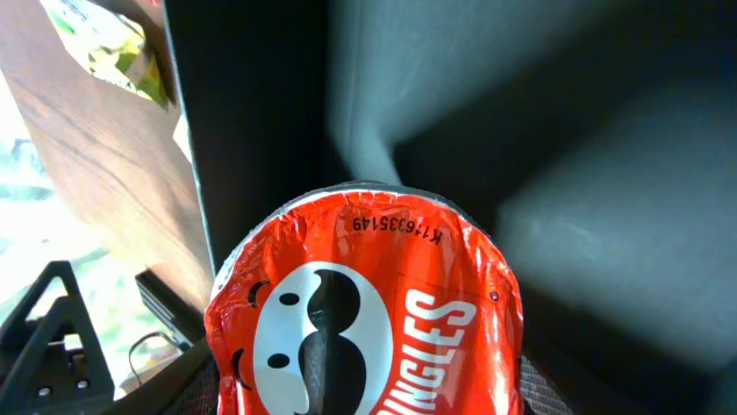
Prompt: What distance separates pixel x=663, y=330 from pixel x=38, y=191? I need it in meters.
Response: About 1.242 meters.

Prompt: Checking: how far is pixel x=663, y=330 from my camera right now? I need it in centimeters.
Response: It's 14.3 centimeters away.

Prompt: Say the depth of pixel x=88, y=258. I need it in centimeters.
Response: 106.3 centimeters, roughly.

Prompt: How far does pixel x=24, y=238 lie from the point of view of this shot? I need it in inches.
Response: 38.1 inches, roughly.

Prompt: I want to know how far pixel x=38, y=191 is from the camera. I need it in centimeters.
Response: It's roughly 94.0 centimeters from the lens.

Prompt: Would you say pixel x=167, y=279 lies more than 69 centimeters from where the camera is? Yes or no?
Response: No.

